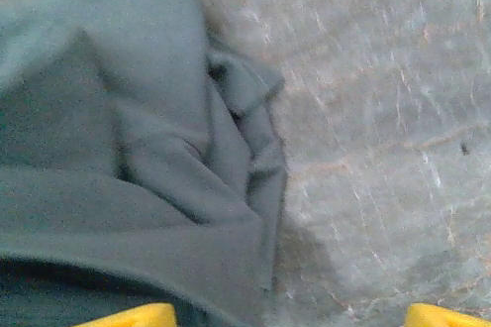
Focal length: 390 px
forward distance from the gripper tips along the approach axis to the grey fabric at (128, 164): 0.097 m
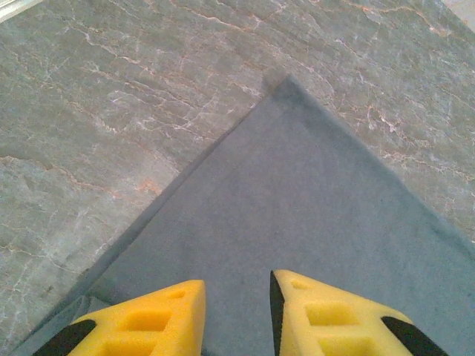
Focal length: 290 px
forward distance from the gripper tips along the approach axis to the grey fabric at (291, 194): 0.150 m
